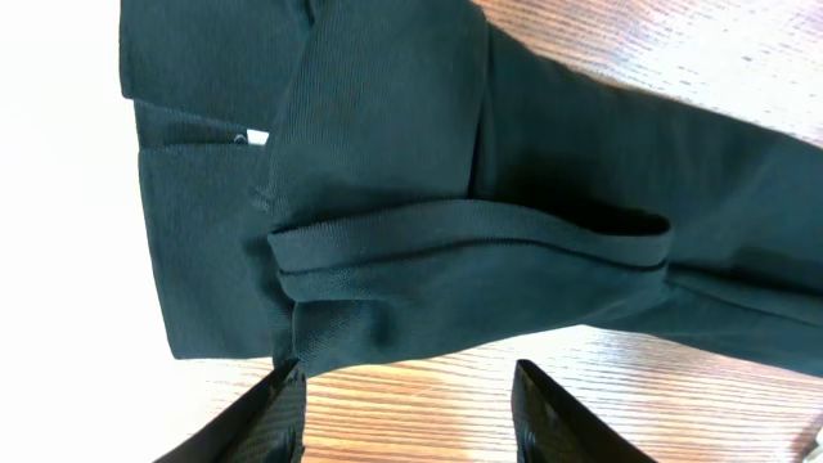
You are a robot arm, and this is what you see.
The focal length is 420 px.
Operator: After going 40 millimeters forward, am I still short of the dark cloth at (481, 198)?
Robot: yes
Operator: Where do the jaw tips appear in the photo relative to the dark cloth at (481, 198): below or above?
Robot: below
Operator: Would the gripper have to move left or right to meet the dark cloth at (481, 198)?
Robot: right
